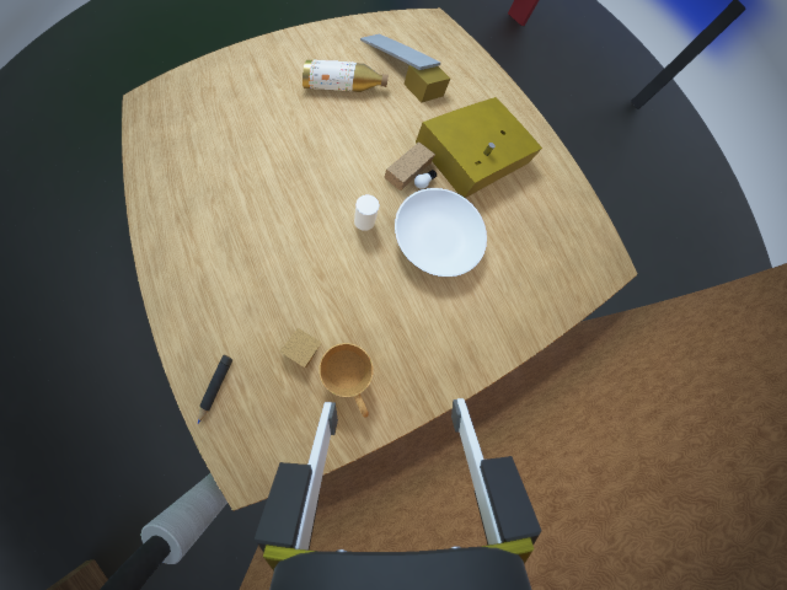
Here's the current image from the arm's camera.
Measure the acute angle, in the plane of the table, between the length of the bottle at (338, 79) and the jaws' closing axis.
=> around 4 degrees
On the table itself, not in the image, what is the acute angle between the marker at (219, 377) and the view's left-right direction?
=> around 64 degrees
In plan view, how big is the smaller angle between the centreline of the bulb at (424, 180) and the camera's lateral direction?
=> around 41 degrees
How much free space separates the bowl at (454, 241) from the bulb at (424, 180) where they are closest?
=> around 2.3 centimeters
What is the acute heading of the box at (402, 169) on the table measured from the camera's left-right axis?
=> around 50 degrees
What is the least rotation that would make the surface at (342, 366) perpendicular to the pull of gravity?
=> around 0 degrees
